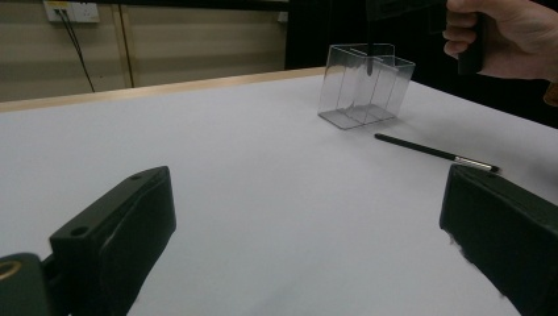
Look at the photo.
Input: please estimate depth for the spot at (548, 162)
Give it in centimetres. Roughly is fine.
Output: Maybe 38 centimetres.
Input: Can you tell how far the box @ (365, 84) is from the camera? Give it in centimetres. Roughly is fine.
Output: The depth is 37 centimetres.
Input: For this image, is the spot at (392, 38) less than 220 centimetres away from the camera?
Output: Yes
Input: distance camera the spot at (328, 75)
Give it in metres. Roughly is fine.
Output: 0.39 metres or so.
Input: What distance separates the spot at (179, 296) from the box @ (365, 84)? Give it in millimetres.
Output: approx 318 millimetres
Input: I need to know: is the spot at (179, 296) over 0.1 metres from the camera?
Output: Yes
